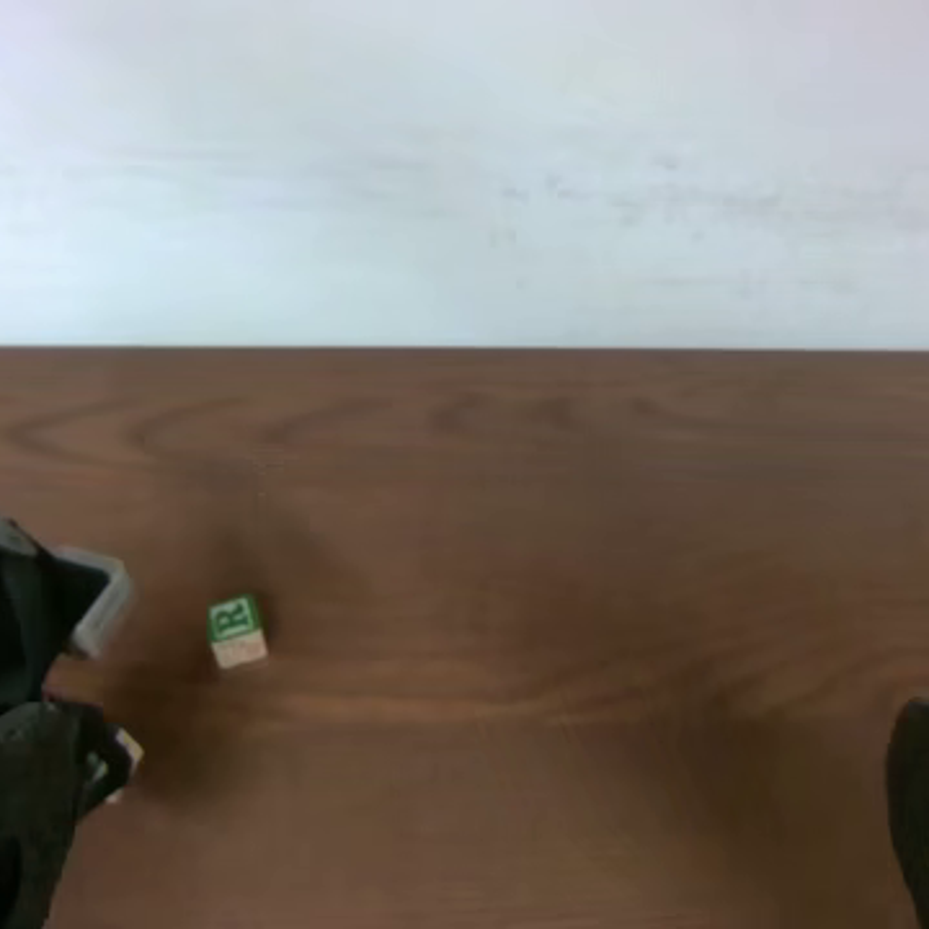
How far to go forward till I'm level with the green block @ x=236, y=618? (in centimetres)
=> 36 centimetres.
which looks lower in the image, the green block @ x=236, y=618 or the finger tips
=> The finger tips.
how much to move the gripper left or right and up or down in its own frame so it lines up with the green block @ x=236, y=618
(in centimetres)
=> Left by 14 centimetres, then down by 23 centimetres.
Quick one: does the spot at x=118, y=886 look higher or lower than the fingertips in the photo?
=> Lower.
